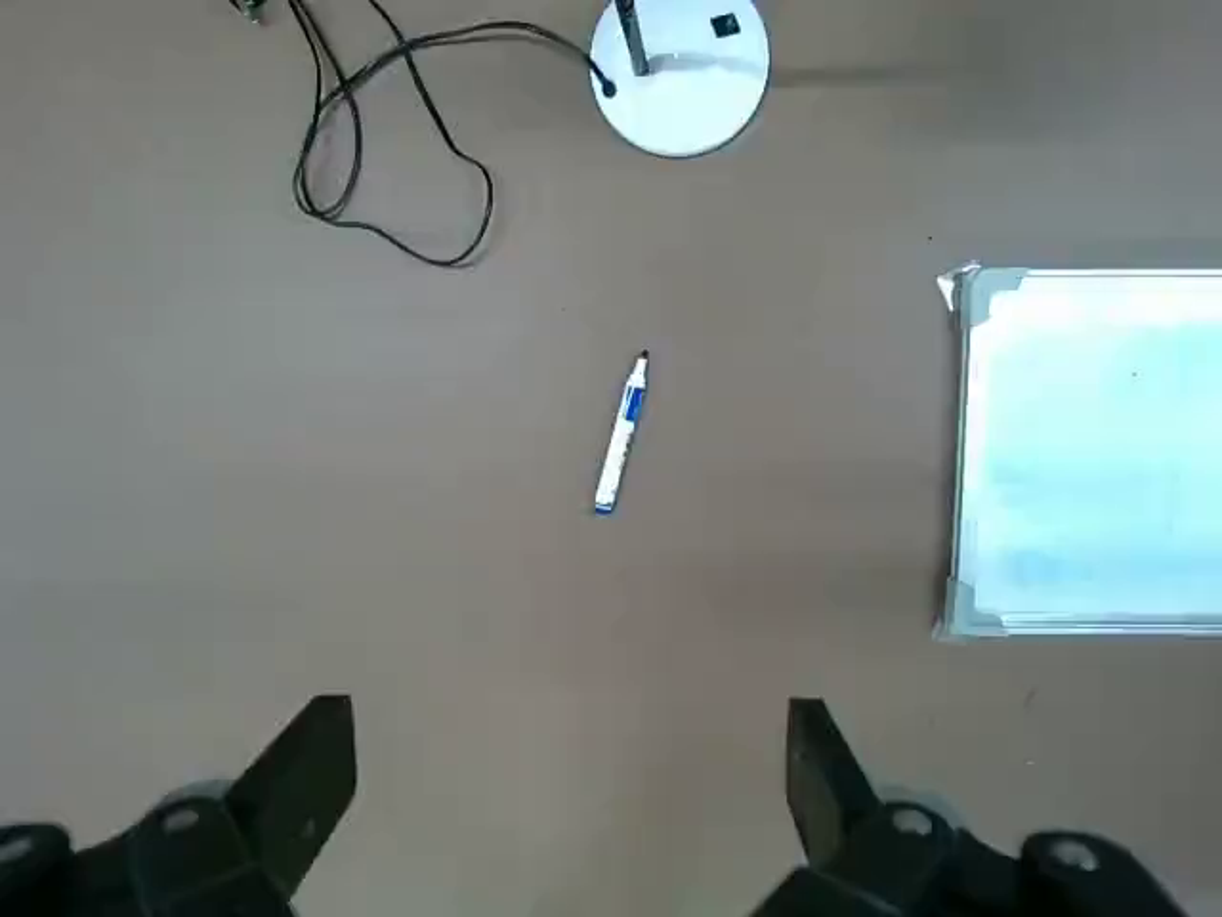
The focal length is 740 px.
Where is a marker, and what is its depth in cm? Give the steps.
Location: (619, 434)
Endpoints: (601, 515), (644, 353)
Size in the image = √((644 − 601)² + (515 − 353)²) = 168 px
True size ≈ 13.7 cm
Distance = focal length × true size ÷ size in the image = 740 × 13.7 ÷ 168 = 60.3 cm
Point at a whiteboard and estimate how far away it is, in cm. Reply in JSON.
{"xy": [1089, 449], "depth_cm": 59.1}
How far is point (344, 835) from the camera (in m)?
0.654
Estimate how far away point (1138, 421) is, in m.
0.588
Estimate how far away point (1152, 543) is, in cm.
59.7
